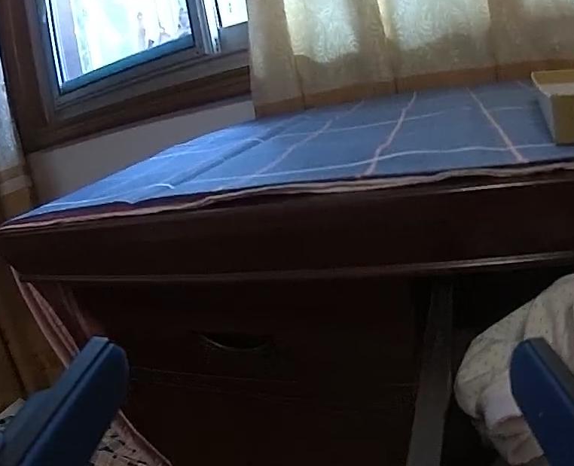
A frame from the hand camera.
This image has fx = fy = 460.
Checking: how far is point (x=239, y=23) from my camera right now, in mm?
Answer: Roughly 948 mm from the viewpoint.
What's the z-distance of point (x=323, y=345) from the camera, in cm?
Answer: 34.2 cm, roughly.
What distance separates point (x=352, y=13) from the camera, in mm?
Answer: The camera is 732 mm from point (x=352, y=13).
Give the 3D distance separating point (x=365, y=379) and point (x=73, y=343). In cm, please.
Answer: Straight line: 32.8 cm.
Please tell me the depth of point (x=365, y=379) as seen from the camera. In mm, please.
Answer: Maybe 340 mm.
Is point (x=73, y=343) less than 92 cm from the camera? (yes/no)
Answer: yes
